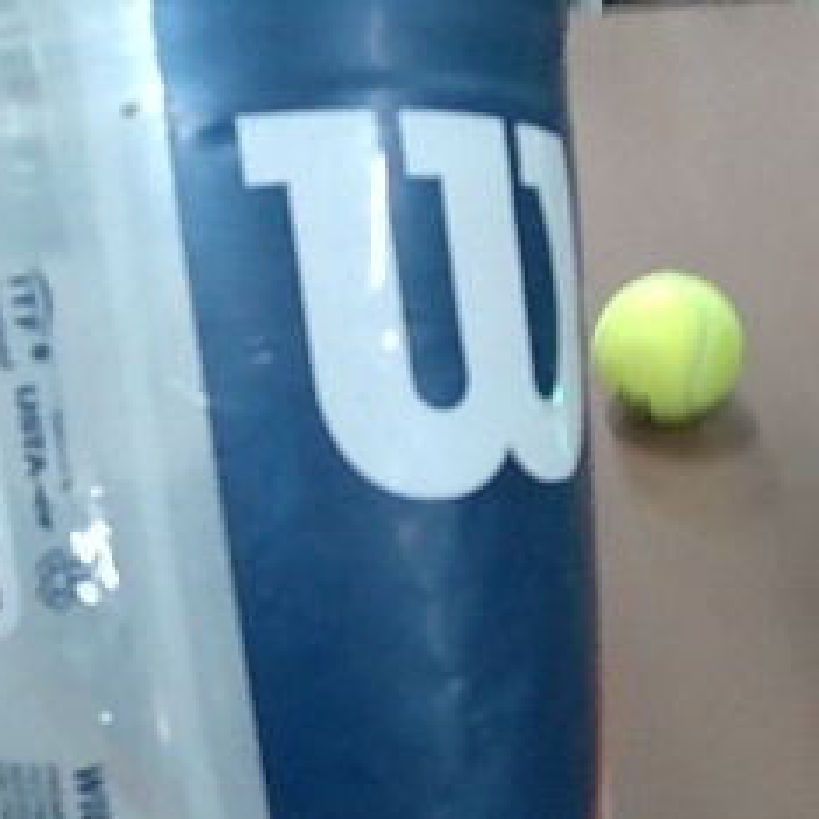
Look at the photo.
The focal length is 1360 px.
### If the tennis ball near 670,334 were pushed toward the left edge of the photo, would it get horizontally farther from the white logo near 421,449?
no

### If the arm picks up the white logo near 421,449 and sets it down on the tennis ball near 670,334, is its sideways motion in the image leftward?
no

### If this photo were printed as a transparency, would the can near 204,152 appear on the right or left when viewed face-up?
left

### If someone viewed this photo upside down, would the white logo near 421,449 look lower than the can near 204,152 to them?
no

